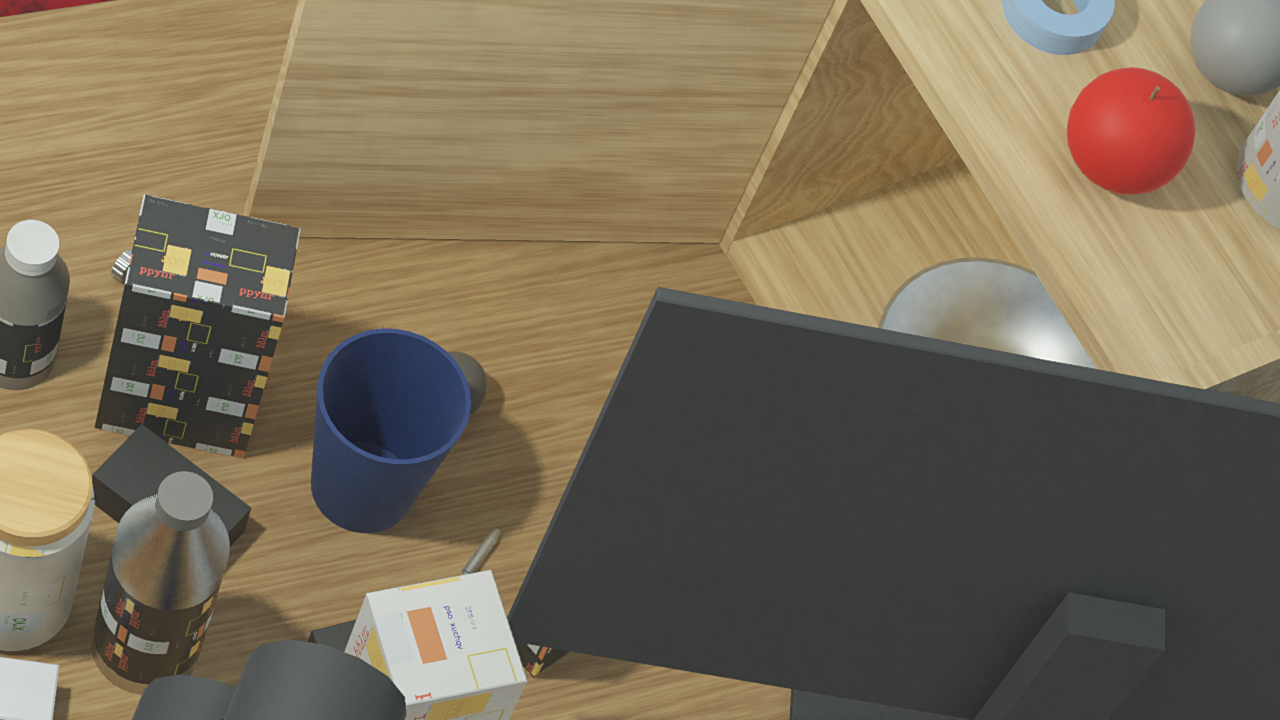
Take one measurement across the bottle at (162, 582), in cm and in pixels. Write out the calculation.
Real size: about 6.3 cm
Opposite edges: (107, 569), (216, 596)
Size in the image = sqrt((216 - 107)^2 + (596 - 569)^2) = 112 px
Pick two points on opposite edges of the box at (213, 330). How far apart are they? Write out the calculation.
Real size: about 9.2 cm
Opposite edges: (119, 311), (276, 344)
Size in the image = sqrt((276 - 119)^2 + (344 - 311)^2) = 160 px
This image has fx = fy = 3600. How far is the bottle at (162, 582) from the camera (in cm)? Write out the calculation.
Distance from the camera = focal length * real size / size in the image = 3600 * 6.3 / 112 = 202.5 cm
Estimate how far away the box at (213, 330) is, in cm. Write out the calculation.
Distance from the camera = focal length * real size / size in the image = 3600 * 9.2 / 160 = 207.0 cm
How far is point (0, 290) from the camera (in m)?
2.096
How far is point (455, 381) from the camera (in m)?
2.126
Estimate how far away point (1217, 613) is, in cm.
195.9
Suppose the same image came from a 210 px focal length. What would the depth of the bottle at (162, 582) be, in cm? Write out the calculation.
Distance from the camera = focal length * real size / size in the image = 210 * 6.3 / 112 = 11.8 cm
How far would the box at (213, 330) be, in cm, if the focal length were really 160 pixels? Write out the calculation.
Distance from the camera = focal length * real size / size in the image = 160 * 9.2 / 160 = 9.2 cm
